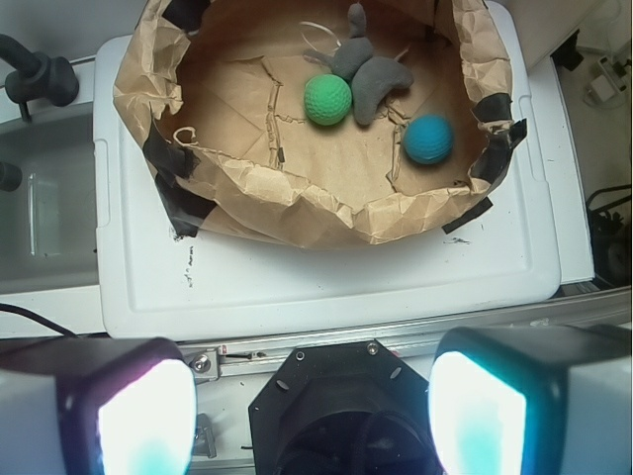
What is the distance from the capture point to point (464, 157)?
0.27 metres

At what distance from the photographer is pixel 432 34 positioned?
10.87 inches

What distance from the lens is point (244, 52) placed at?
0.973 ft

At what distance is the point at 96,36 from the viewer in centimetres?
29.3

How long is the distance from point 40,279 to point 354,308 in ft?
0.99

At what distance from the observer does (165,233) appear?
29.0 centimetres

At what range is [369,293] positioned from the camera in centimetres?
28.3

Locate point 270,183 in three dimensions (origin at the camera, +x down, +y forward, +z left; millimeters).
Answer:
(-33, 183, 17)

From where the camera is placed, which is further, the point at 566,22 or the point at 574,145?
the point at 574,145

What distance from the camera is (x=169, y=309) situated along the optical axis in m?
0.28

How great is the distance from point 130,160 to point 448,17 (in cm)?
28.7

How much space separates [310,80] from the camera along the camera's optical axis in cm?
27.6

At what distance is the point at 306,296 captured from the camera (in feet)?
0.93

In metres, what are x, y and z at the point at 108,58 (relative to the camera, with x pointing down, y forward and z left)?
(-0.179, 0.300, 0.188)

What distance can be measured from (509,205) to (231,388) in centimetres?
29.8

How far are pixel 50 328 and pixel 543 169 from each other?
1.603 feet

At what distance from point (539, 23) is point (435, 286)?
248mm

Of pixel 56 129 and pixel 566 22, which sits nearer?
pixel 566 22

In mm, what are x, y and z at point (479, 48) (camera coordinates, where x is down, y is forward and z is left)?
(-124, 198, -114)

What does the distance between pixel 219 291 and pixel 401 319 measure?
160 mm
